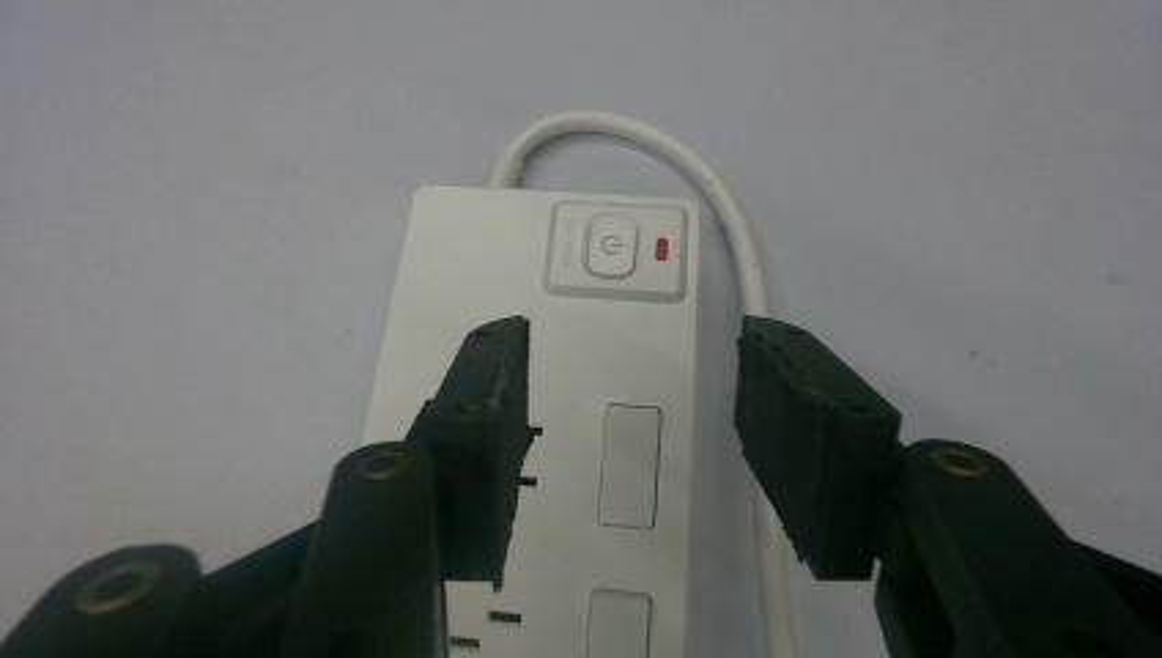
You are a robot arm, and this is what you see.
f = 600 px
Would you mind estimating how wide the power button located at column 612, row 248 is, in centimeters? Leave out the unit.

1.3

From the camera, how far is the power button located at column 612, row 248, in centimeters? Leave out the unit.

16.3

